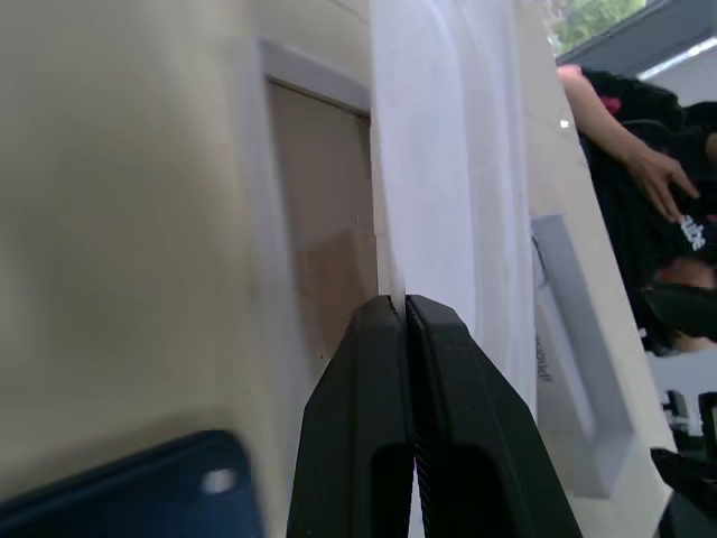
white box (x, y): (263,203)
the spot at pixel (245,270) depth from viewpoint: 15 cm
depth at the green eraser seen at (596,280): not found
